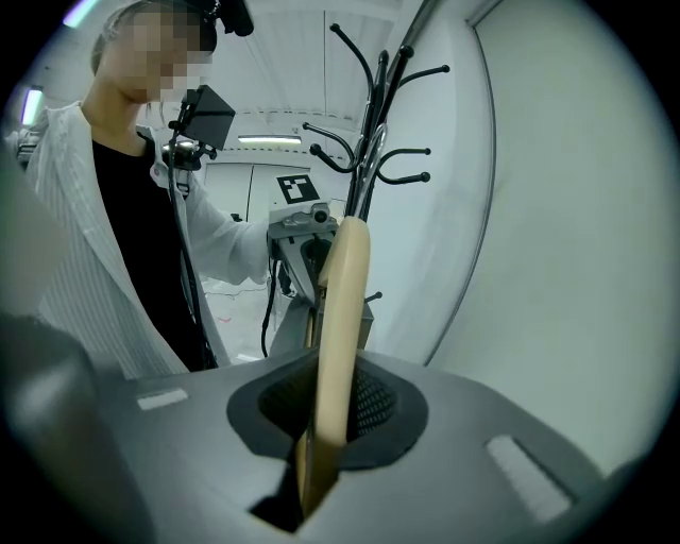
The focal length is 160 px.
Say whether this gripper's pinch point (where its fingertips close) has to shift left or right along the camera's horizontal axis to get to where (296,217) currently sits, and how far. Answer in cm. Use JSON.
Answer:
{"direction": "left", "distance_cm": 5.4}

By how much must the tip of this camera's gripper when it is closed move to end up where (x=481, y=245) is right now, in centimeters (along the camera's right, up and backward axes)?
(54.9, 14.0, -38.0)

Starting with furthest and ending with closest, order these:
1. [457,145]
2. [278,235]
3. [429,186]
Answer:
[429,186] → [457,145] → [278,235]

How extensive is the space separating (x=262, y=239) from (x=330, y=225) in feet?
0.54

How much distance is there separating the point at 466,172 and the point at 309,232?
0.61 m

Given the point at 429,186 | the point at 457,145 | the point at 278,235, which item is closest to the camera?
the point at 278,235

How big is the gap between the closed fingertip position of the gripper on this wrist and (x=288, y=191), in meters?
0.22

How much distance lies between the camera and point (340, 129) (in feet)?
7.00

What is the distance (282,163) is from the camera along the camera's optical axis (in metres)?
4.00

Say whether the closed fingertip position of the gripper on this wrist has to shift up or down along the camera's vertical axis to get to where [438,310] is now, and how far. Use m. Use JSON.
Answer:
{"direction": "down", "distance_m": 0.119}

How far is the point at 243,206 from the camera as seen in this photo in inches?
174.31

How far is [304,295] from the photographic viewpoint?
7.12 inches

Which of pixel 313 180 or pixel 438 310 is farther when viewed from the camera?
pixel 438 310

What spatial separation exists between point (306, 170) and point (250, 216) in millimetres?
2236

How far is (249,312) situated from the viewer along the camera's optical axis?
2.00 m

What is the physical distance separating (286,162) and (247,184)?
1.42 meters

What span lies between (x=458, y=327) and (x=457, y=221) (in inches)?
16.40

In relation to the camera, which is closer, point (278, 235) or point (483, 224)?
point (278, 235)

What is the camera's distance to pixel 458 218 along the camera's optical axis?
0.48 m

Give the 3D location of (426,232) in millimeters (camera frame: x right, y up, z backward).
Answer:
(344, 144, -575)

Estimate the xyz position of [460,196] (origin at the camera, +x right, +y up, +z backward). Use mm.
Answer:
(428, 257, -456)

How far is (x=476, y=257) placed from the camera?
19.91 inches

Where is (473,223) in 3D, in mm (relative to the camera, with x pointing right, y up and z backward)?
(499, 168, -481)

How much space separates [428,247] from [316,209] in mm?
494

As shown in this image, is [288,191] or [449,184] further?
[449,184]

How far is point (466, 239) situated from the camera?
1.641 feet

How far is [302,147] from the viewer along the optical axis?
347.6 cm
